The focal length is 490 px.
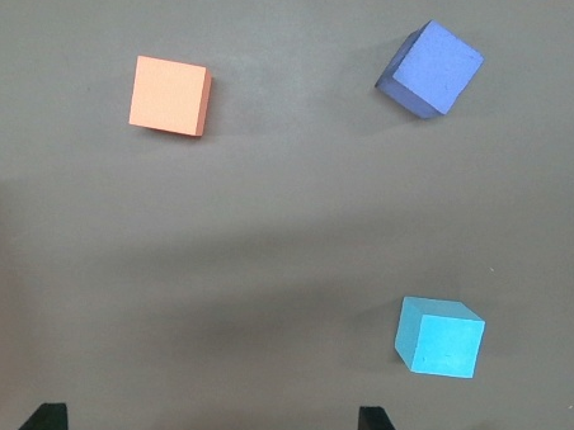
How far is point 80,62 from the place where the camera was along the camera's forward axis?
1.550 ft

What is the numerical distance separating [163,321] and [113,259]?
8.5 centimetres

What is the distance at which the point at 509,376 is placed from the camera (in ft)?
1.80

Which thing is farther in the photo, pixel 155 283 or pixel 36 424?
pixel 155 283

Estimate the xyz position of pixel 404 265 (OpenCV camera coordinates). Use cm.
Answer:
(12.2, 5.3, 52.4)

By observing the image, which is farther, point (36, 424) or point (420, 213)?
point (420, 213)

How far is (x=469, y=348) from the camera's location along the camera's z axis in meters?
0.48

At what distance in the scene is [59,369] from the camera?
0.51m

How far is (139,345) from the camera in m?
0.52

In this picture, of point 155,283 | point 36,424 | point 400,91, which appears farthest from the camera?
point 155,283

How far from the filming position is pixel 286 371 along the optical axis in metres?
0.53

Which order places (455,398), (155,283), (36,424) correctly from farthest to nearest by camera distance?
1. (455,398)
2. (155,283)
3. (36,424)

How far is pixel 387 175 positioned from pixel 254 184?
135 millimetres

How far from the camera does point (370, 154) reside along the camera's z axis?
506 millimetres

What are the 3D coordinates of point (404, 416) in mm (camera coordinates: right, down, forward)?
(130, 224, 549)

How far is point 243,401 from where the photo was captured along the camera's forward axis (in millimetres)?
533

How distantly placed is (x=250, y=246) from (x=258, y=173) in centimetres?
7.6

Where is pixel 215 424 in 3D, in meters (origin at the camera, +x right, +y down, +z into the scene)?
(-0.080, 0.233, 0.535)

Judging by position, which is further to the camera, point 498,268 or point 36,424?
point 498,268

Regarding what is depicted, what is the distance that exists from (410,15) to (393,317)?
1.000 ft

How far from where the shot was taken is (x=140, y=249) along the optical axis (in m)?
0.50

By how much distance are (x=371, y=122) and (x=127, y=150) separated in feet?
0.81

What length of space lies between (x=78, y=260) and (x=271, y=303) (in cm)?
20.8
